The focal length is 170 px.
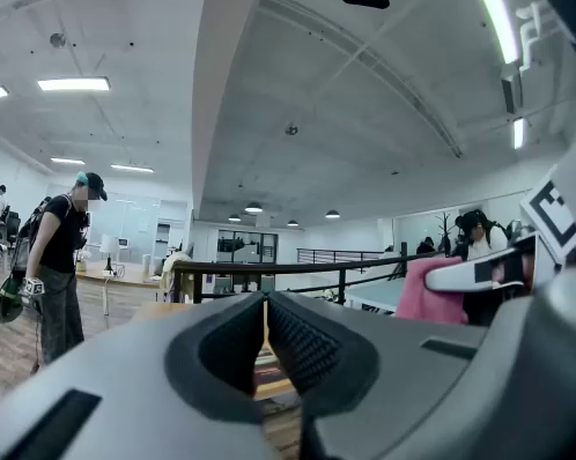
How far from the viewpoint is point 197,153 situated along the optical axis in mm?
1729

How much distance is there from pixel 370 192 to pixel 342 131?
287.1cm

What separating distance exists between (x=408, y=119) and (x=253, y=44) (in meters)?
3.065

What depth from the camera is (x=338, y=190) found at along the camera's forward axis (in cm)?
588.8

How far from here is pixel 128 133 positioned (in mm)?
2846

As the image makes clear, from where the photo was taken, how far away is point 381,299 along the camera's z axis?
1.379 m

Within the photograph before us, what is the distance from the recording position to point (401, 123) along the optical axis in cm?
283.1

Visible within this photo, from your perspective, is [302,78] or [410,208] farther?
[410,208]

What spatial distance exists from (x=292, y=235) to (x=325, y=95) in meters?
5.430

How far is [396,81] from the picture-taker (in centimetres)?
180.9

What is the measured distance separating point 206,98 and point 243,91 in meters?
1.778

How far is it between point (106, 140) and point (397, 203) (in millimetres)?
8802

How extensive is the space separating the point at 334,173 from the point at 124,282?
525.1 cm

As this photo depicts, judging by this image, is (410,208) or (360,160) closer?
(360,160)

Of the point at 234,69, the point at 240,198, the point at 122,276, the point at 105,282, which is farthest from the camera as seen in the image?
the point at 240,198

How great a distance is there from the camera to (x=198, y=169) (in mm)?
2185

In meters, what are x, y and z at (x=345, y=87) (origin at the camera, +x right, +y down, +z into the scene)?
(0.961, -2.141, 2.132)

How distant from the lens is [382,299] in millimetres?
1381

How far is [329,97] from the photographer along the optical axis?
236.0 cm

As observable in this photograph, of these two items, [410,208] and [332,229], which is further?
[332,229]

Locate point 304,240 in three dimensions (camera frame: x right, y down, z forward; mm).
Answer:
(688, 455, 7206)

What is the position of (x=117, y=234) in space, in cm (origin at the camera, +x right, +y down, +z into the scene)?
(-477.3, 28.1, 358.6)

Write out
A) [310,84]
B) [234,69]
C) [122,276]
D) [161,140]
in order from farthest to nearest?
1. [161,140]
2. [310,84]
3. [234,69]
4. [122,276]
